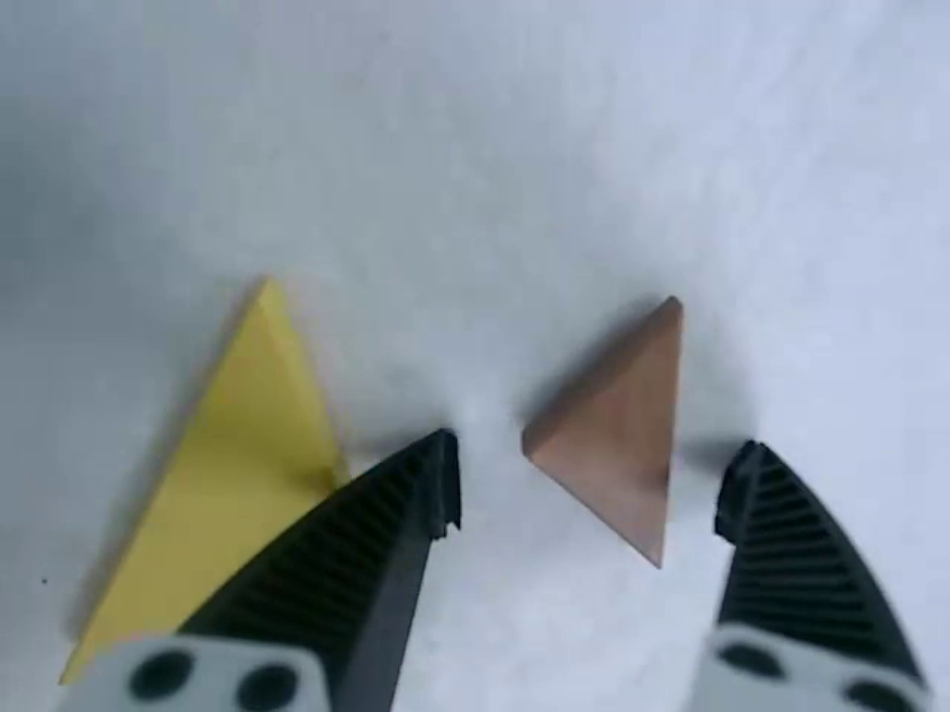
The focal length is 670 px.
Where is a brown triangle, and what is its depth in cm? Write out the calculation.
Pixel: (601, 438)
Opposite edges: (534, 420), (673, 432)
Apparent size = √((673 − 534)² + (432 − 420)²) = 140 px
True size ≈ 2.3 cm
Distance = focal length × true size / apparent size = 670 × 2.3 / 140 = 11.0 cm
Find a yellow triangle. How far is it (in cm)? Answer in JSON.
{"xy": [256, 460], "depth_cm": 11.1}
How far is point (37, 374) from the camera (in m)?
0.108
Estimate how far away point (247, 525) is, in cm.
11.6
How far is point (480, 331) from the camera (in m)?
0.105
